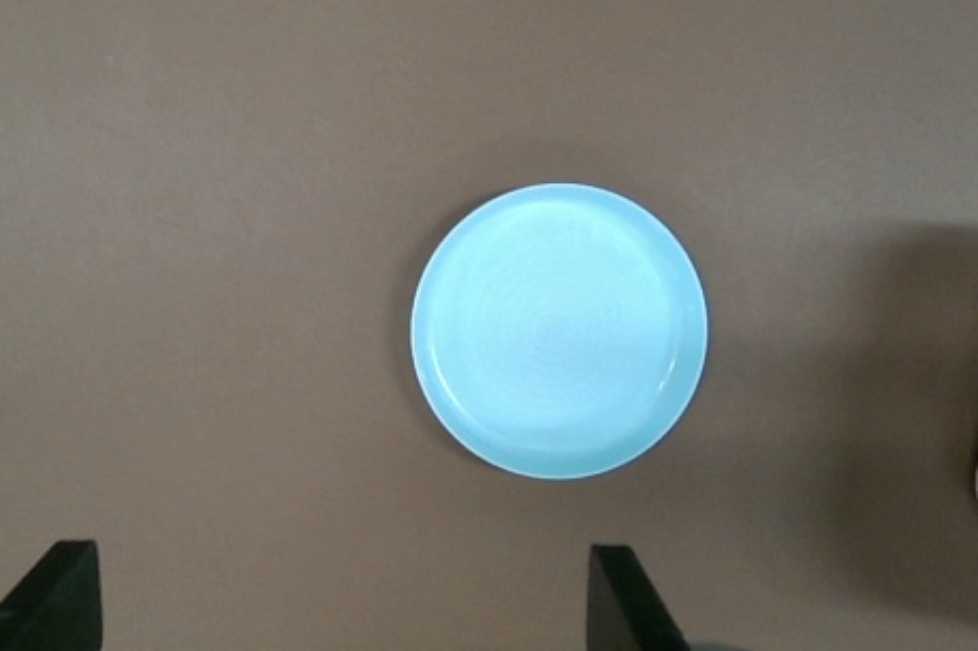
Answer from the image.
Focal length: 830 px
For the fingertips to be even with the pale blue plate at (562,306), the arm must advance 37.1 cm.
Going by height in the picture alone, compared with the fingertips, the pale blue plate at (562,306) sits higher.
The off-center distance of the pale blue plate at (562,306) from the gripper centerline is 11.7 cm to the right.
